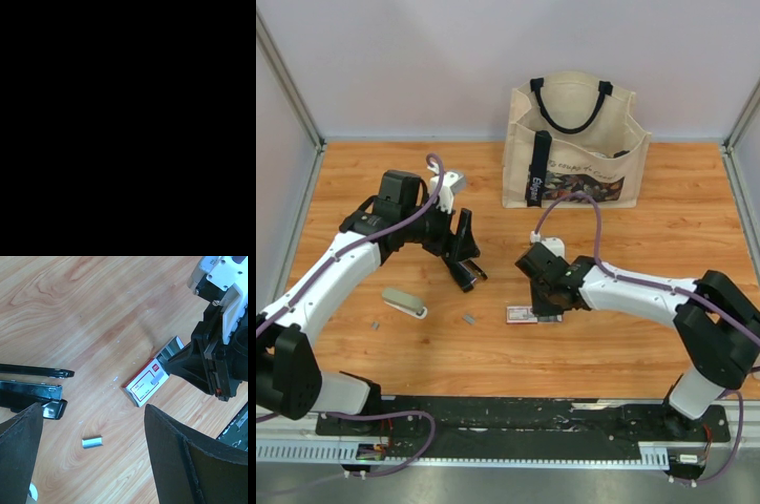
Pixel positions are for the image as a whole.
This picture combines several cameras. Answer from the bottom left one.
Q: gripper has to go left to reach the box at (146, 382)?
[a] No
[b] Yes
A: [a]
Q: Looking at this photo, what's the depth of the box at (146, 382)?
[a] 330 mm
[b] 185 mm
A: [a]
